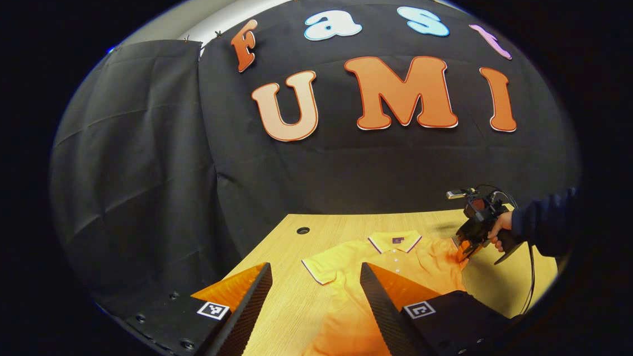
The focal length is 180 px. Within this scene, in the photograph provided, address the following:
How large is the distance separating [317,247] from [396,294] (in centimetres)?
53.6

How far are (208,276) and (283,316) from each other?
0.717 meters

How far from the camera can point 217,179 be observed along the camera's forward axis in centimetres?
90.0

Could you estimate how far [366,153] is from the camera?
639mm

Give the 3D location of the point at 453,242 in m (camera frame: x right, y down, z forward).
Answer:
(0.462, 0.235, 0.428)

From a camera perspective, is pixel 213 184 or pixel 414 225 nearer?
pixel 414 225

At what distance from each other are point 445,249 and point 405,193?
0.979ft

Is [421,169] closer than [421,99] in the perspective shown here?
No

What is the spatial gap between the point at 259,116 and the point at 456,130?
0.821 m

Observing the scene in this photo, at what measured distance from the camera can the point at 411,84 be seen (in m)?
0.470

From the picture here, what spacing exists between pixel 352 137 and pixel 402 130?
0.188m

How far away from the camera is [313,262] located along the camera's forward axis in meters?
0.502

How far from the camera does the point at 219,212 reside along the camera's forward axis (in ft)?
2.901

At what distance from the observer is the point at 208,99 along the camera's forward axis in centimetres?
77.9

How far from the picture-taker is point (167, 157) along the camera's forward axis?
2.061 ft

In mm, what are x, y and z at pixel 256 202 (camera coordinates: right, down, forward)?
(-311, 142, 880)

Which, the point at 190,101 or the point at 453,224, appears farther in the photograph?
the point at 190,101

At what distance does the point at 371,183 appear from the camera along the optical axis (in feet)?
2.219

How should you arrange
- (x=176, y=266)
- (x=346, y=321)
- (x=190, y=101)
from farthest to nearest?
(x=190, y=101) → (x=176, y=266) → (x=346, y=321)

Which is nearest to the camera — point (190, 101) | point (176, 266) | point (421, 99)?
point (421, 99)

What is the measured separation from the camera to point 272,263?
20.42 inches

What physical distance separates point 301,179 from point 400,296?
71.7cm

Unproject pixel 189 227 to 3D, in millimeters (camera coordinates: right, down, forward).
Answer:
(-641, 271, 700)
